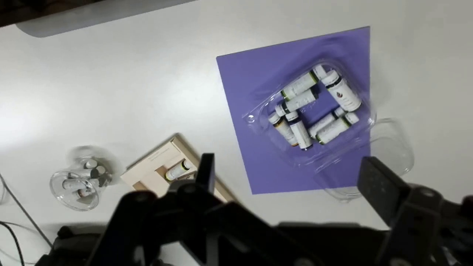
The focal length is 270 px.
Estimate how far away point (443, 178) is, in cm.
55.2
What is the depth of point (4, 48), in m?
0.55
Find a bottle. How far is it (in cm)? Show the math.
Position in the image: (276, 120)
Opposite edges: (271, 114), (297, 143)
Apparent size = sqrt((297 - 271)^2 + (143 - 114)^2) = 39 px
Real size ≈ 7.8 cm
Distance from the camera = focal length * real size / apparent size = 270 * 7.8 / 39 = 54.0 cm
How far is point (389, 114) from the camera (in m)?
0.50
